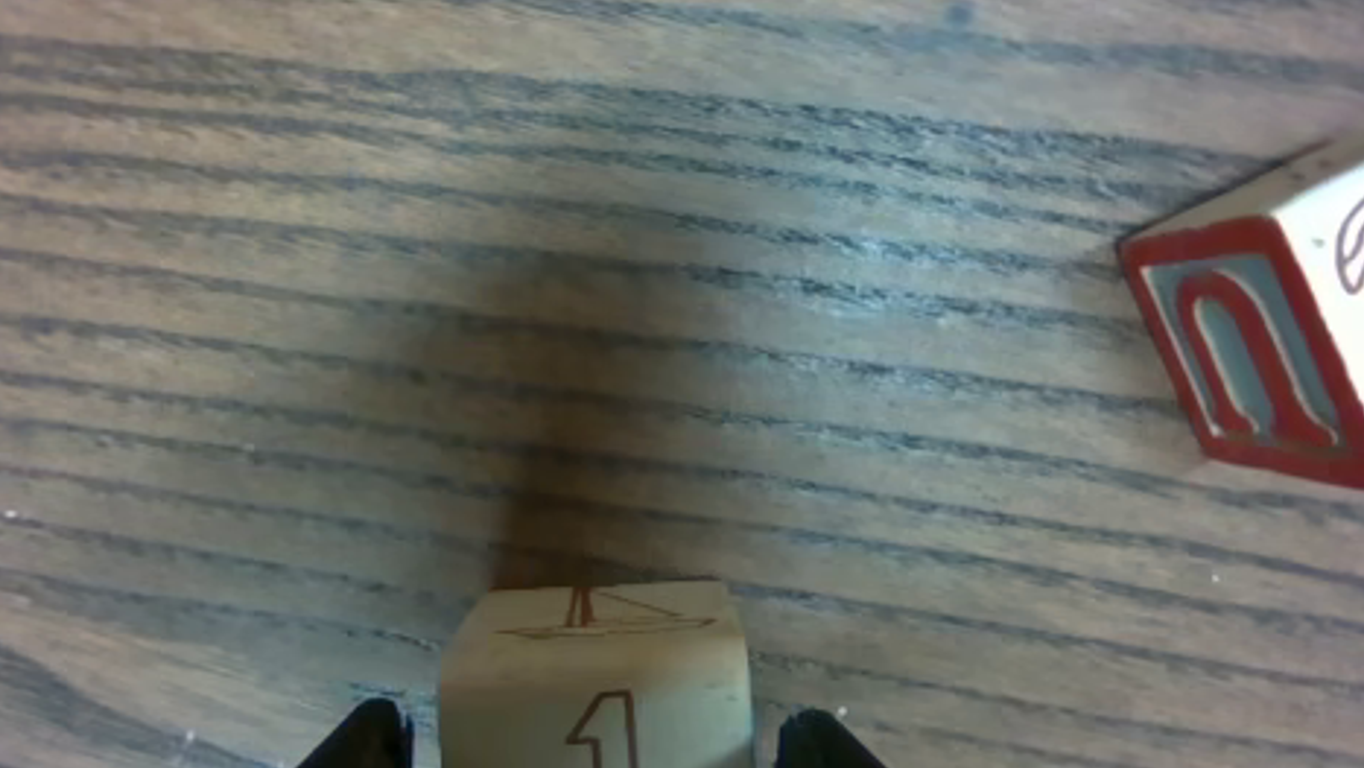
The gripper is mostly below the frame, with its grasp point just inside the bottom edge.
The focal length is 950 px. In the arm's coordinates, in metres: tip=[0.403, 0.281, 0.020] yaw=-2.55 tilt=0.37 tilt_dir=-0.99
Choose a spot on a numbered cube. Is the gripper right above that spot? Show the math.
Numbered cube: at (600, 766)
Going straight down, the gripper lands at: (617, 756)
Error right in the image: about -0.002 m
Error up in the image: about 0.004 m
Image right, in the arm's axes = (cos(yaw), sin(yaw)) = (cos(-2.55), sin(-2.55)) = (-0.830, -0.558)
Image up, in the arm's axes = (-sin(yaw), cos(yaw)) = (0.558, -0.830)
Move = error right * image right + error up * image up = -0.002 * (-0.830, -0.558) + 0.004 * (0.558, -0.830) = (0.004, -0.002) m
New position = tip + move = (0.403, 0.281) + (0.004, -0.002) = (0.407, 0.279) m
Length of the move = sqrt(0.004^2 + (-0.002)^2) = 0.004 m
Lined up (within 0.02 m)? 0.004 < 0.02, so yes
